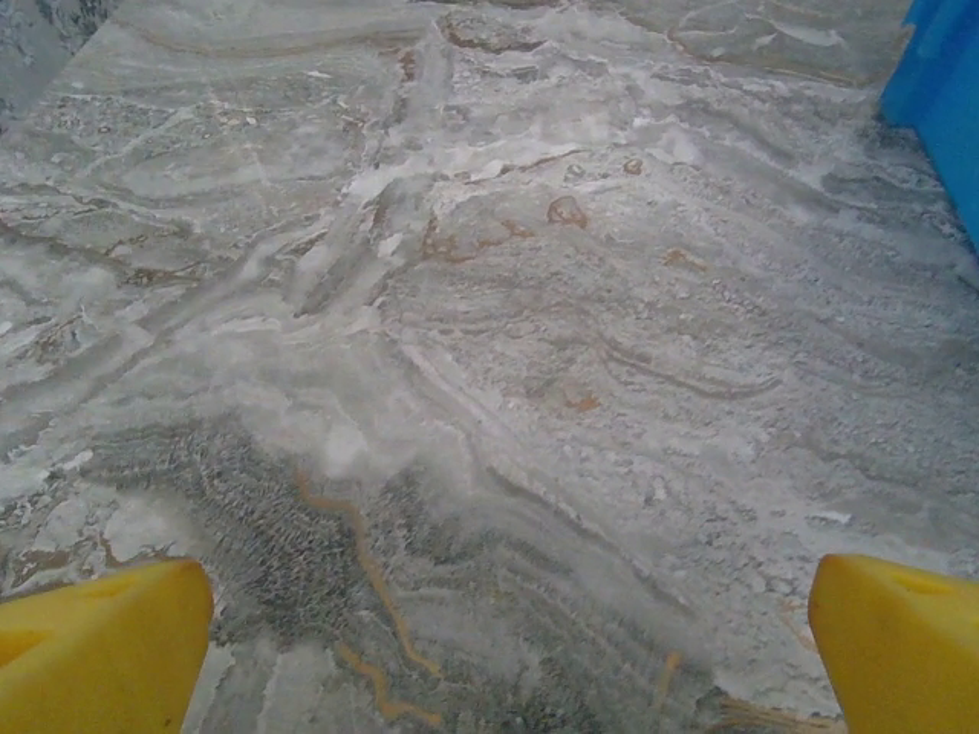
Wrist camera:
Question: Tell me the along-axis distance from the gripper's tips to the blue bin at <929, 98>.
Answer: 162 millimeters

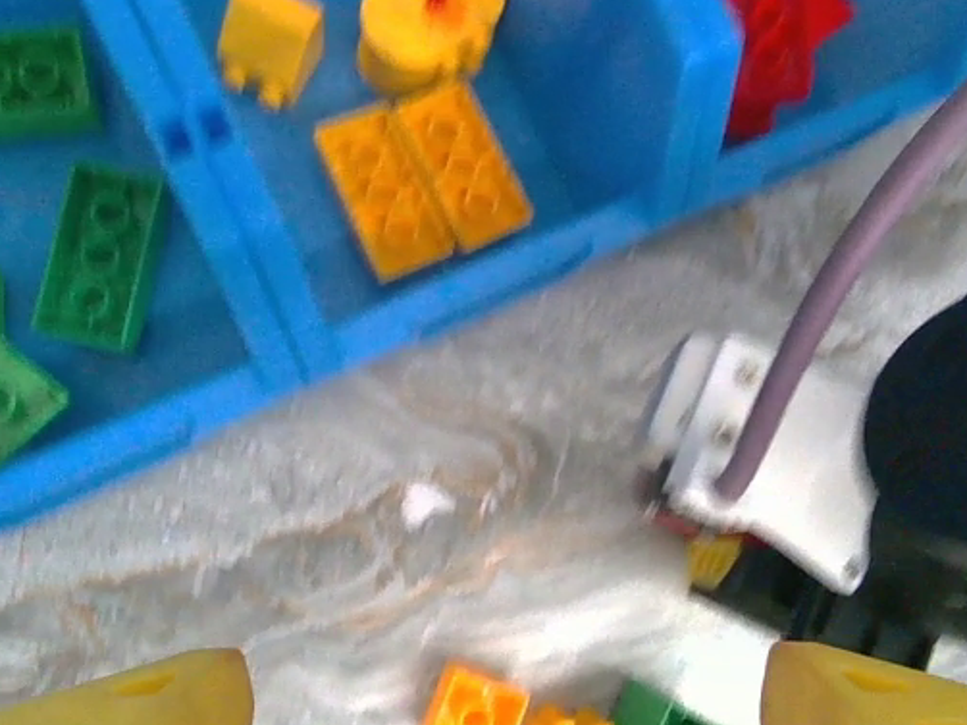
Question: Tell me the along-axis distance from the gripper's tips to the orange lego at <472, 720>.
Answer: 141 millimeters

